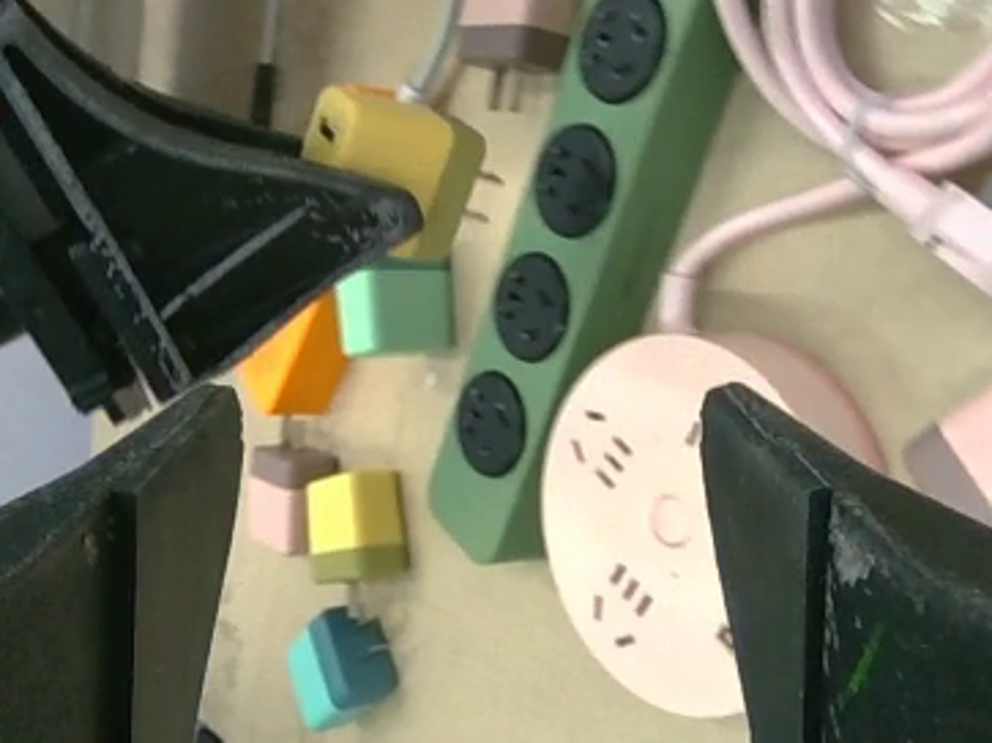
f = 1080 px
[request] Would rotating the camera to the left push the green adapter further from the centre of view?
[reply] yes
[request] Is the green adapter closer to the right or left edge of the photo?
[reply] right
